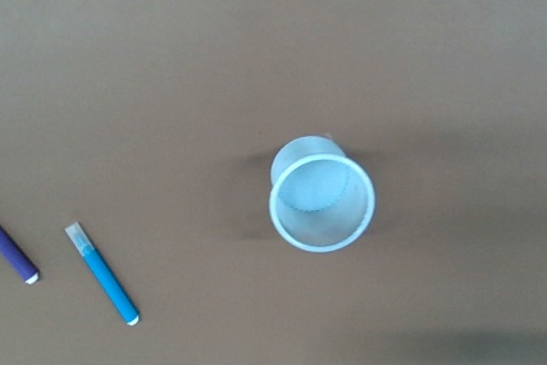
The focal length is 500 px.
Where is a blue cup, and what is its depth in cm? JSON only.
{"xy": [322, 200], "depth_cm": 52.4}
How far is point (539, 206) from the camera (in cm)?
53.8
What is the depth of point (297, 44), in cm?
47.6
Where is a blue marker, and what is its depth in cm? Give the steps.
Location: (100, 273)
Endpoints: (70, 224), (136, 323)
Size in the image = sqrt((136 - 70)**2 + (323 - 224)**2) = 119 px
Physical size ~ 13.3 cm
Depth = focal length * physical size / size in the image = 500 * 13.3 / 119 = 55.9 cm
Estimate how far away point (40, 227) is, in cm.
53.0
